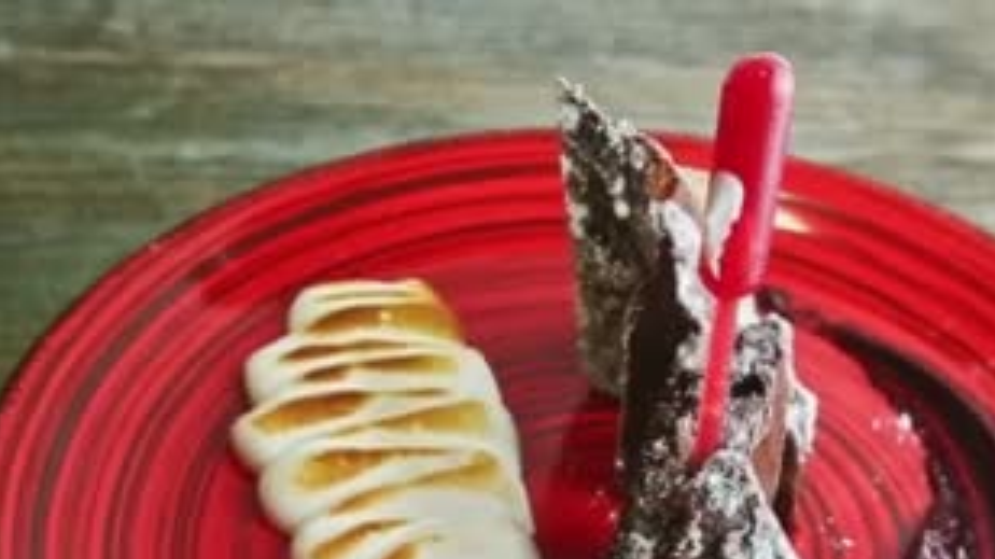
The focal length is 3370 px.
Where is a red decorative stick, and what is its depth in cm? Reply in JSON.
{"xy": [741, 218], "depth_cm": 59.7}
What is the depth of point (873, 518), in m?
0.677
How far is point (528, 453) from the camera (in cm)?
69.0
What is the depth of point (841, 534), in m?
0.672
